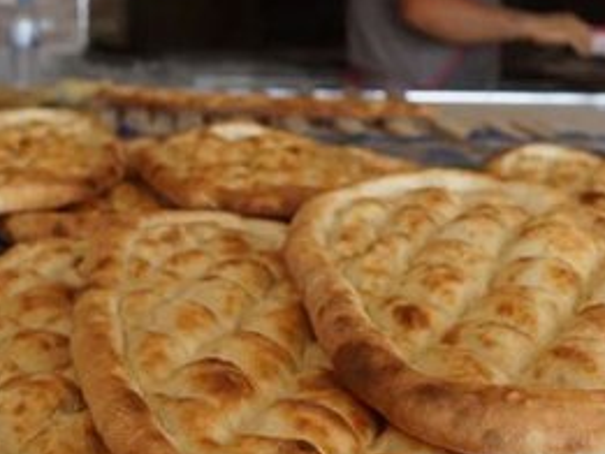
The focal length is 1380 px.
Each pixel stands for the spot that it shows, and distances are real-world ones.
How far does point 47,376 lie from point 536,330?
1.45ft

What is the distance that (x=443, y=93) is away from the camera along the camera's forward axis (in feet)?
16.2

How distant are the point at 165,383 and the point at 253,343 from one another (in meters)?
0.11

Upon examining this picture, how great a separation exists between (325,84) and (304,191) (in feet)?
17.5

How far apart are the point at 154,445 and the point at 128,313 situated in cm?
31

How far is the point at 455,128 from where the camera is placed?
11.8 feet

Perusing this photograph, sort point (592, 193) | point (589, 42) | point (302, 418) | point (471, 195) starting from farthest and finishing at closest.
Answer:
point (589, 42)
point (592, 193)
point (471, 195)
point (302, 418)

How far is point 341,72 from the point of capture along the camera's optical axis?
845 centimetres

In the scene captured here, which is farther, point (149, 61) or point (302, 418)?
point (149, 61)

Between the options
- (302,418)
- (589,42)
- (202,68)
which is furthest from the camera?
(202,68)

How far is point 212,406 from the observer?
1129 millimetres

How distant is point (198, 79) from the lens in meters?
7.80

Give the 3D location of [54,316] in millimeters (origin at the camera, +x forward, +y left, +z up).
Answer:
(1443, 252, -91)

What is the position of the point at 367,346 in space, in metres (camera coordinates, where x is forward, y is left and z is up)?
(1.17, -0.06, -0.10)

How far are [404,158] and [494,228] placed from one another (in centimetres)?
143

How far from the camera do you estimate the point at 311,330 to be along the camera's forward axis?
1341 millimetres

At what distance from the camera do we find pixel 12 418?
1195 millimetres

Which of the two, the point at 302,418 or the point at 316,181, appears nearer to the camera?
the point at 302,418

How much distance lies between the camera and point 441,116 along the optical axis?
403cm

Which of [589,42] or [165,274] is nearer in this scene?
[165,274]

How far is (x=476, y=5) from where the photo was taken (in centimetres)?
589

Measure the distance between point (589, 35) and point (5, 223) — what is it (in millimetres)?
4244

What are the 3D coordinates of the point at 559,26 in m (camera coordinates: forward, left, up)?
(5.92, -1.12, 0.87)
